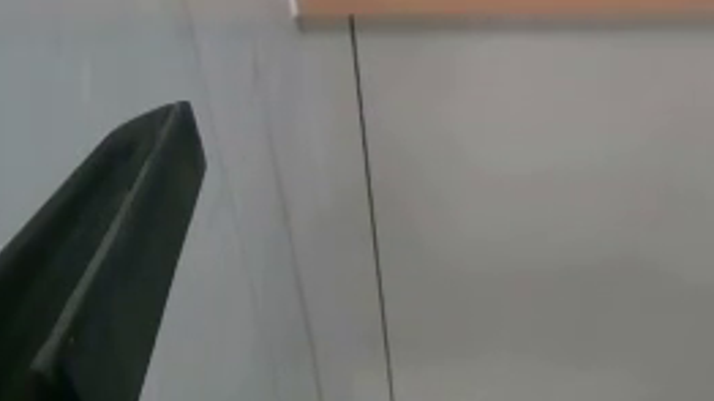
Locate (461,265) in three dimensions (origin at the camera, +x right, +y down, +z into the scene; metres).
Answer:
(0.086, 0.052, 0.705)

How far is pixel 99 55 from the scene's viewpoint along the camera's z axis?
0.273 m

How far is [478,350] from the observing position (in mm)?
776

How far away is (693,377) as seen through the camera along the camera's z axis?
0.786 metres

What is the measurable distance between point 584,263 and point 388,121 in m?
0.213

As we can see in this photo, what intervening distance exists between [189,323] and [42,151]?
136 mm

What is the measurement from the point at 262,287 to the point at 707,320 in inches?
17.34

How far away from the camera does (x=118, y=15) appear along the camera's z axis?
0.285 meters

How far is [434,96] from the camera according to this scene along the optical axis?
1.935 ft

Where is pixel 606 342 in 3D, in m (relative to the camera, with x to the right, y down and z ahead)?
(0.220, 0.124, 0.762)

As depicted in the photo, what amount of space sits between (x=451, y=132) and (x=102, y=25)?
14.42 inches

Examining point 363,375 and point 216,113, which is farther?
point 363,375

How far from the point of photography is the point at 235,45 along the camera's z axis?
411 millimetres

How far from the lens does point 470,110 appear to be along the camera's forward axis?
1.960 feet

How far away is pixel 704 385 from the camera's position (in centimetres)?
79.4

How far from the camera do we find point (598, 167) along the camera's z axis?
2.056 ft

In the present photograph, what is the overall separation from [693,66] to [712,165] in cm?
9.3

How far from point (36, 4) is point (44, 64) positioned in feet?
0.051

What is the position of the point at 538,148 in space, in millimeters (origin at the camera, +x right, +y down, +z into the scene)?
(130, -37, 617)
